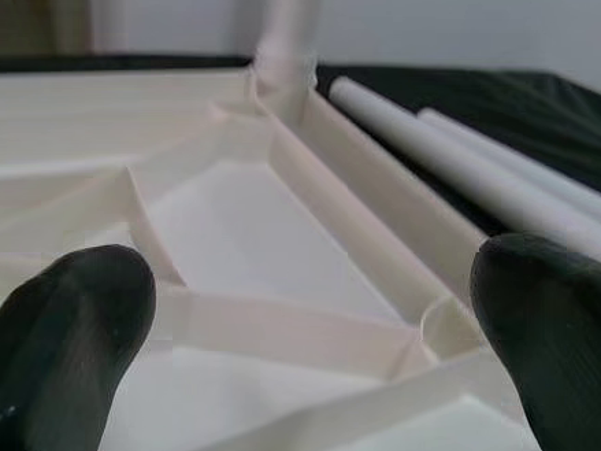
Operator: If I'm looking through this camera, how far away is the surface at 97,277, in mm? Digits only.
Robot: 80
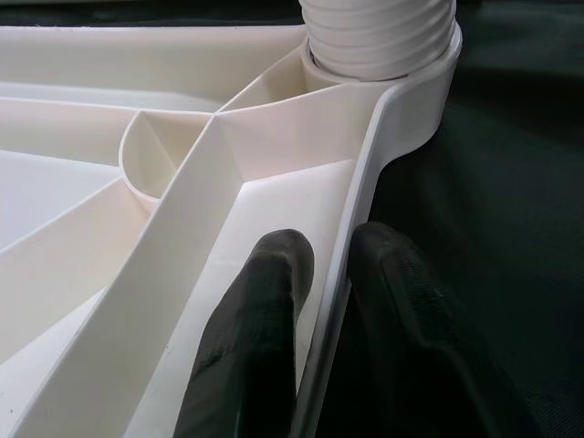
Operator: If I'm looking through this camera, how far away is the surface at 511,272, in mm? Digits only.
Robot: 113
